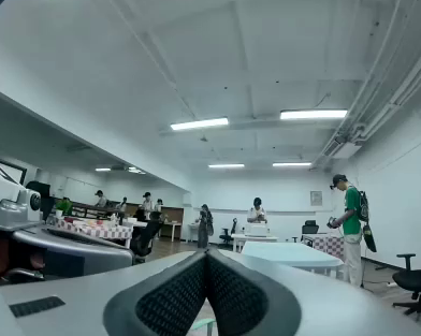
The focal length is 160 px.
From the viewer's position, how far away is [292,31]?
1.90 m

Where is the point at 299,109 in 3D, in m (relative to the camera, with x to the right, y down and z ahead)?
(2.043, -1.349, 3.317)

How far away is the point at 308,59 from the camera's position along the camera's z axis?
2.27 meters

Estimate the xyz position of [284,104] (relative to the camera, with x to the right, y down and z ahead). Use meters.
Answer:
(1.668, -1.418, 3.316)

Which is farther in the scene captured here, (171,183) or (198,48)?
(171,183)

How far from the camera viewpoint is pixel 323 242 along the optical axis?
261.2cm

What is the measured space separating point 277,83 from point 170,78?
83.26 inches

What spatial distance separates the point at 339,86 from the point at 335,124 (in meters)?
1.04

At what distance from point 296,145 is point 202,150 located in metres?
2.85

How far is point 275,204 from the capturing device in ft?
18.42

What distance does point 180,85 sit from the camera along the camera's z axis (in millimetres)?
3077

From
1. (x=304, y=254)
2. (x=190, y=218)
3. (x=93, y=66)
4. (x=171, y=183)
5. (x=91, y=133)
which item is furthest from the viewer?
(x=190, y=218)

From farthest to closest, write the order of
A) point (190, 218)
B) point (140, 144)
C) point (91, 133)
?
point (190, 218), point (140, 144), point (91, 133)

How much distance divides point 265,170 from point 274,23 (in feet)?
16.23

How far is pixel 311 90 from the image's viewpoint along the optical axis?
283.9cm

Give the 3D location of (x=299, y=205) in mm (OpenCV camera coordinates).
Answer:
(3241, 1352, 5356)

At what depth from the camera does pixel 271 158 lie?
5251mm

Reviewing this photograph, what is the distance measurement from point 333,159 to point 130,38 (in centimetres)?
588.1

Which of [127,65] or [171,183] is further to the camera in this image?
[171,183]

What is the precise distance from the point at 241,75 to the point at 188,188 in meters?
4.52

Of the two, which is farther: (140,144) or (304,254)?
(140,144)

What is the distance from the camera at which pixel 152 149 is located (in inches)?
183.48

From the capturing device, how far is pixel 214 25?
196.9 centimetres
